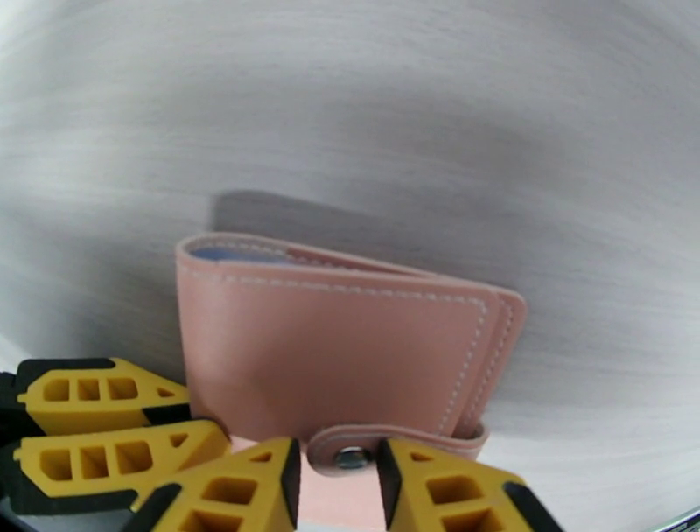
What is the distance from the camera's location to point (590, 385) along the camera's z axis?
3.42 inches

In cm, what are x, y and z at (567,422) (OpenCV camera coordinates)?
(7.0, 4.8, 9.3)

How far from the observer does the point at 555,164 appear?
67 mm

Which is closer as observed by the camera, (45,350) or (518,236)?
(518,236)

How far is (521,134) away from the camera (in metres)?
0.066

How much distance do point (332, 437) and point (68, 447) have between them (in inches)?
2.84

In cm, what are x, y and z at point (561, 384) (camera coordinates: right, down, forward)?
(6.1, 3.2, 8.8)

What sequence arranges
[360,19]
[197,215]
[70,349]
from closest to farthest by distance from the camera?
[360,19] → [197,215] → [70,349]

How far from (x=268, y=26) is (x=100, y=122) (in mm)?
55

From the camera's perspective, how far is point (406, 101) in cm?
6.8

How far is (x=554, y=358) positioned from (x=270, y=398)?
7.4 cm

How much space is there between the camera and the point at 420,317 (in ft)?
0.245

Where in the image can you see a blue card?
(236, 254)

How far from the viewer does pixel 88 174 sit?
0.084 meters

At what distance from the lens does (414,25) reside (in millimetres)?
61

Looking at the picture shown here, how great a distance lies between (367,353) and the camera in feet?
0.255

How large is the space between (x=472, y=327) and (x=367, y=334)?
0.023m

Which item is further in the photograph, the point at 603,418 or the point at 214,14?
the point at 603,418
